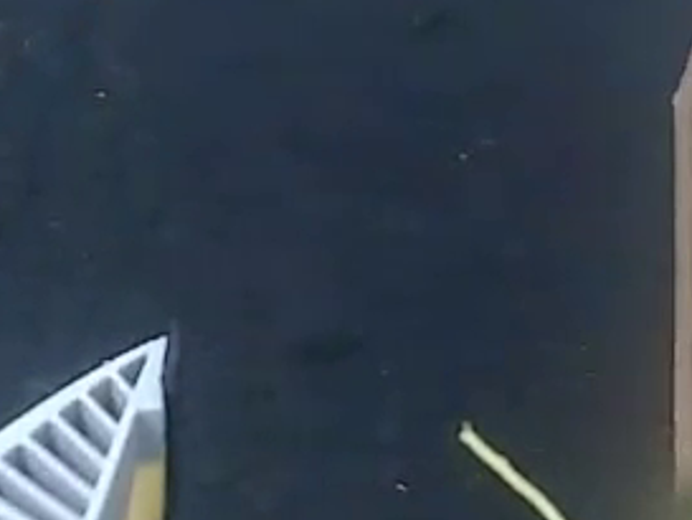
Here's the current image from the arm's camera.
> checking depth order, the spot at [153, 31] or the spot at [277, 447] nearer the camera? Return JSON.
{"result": "spot at [277, 447]"}
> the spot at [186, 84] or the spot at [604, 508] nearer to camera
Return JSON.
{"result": "spot at [604, 508]"}
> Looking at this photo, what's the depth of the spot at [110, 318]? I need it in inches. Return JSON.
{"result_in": 9.0}
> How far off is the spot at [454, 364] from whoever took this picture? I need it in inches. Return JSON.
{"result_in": 9.0}
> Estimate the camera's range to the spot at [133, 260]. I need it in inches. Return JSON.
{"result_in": 9.3}
